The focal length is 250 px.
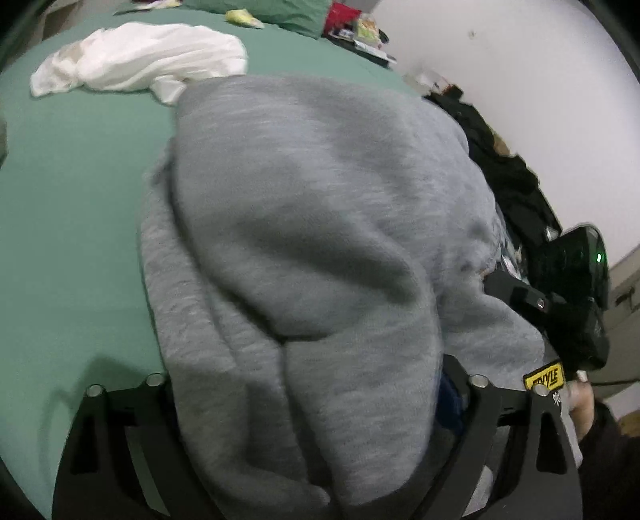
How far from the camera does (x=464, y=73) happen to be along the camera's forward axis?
4.980ft

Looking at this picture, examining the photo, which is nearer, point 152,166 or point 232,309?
point 232,309

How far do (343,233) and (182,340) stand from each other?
0.071 metres

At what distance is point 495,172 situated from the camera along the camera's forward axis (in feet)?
1.468

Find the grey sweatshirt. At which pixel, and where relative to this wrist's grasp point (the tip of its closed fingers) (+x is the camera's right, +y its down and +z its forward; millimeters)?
[320, 224], offset (1, -48, -47)

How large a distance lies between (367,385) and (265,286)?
4.9 centimetres

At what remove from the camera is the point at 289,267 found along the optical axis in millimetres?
89

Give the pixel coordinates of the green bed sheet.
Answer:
(72,192)

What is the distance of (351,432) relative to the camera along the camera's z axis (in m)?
0.063

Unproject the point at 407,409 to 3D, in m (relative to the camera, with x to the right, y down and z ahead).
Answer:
(0.029, 0.047, 0.066)

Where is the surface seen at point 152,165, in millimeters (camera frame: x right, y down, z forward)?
(-105, -62, 124)

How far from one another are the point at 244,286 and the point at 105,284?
71mm

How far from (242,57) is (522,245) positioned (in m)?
0.607

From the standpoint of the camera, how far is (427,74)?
1538 mm

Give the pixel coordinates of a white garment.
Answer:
[140, 60]

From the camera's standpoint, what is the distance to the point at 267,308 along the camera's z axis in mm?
88

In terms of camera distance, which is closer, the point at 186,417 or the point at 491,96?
the point at 186,417

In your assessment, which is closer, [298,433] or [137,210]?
[298,433]

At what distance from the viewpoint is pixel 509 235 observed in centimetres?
42.7

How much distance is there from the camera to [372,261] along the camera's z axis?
0.275 ft
